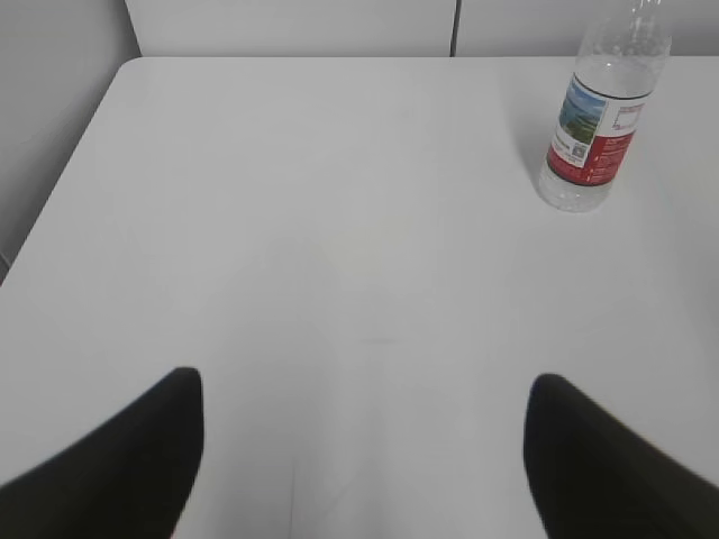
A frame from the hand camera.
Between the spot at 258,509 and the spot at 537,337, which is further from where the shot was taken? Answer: the spot at 537,337
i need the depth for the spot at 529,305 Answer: 41.4 cm
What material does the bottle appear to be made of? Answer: Transparent plastic
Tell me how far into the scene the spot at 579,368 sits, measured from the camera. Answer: 37.6 cm
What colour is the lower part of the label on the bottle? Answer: Red
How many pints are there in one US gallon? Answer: There are eight US pints in one US gallon.
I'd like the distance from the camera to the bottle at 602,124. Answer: 41.8 cm
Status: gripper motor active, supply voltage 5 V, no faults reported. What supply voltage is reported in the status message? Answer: 5 V
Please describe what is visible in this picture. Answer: A clear bottle with a colourful label stands on a mostly empty white surface, with two dark gripper fingers in the foreground.
